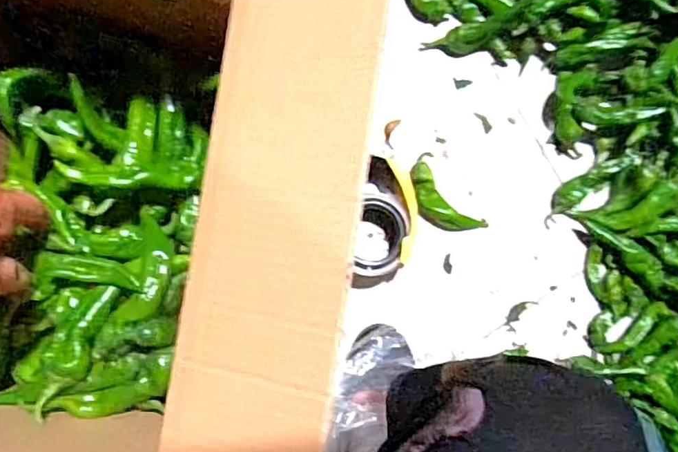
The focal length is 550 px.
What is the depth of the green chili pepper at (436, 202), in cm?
61.0
